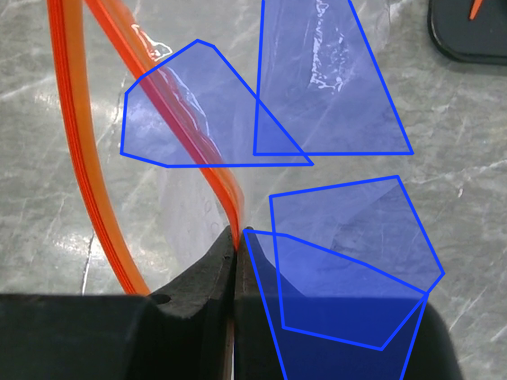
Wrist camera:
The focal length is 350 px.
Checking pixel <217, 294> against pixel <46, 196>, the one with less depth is pixel <217, 294>.
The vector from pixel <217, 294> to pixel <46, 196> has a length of 303 millimetres.
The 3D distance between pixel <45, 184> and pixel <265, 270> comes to 298 millimetres.
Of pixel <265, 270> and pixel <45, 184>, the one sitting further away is pixel <45, 184>.
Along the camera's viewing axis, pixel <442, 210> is 345 millimetres out.
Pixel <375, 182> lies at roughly 339 millimetres from the camera.
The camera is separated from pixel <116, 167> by 323 millimetres.
